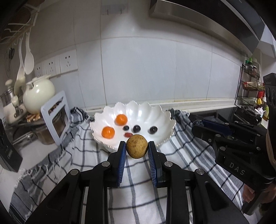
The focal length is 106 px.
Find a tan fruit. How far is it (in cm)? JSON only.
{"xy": [136, 146], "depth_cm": 10.7}
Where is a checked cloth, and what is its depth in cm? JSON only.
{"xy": [83, 155], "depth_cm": 29.1}
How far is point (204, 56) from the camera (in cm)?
41.8
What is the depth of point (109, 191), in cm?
19.7
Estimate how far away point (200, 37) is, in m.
0.357
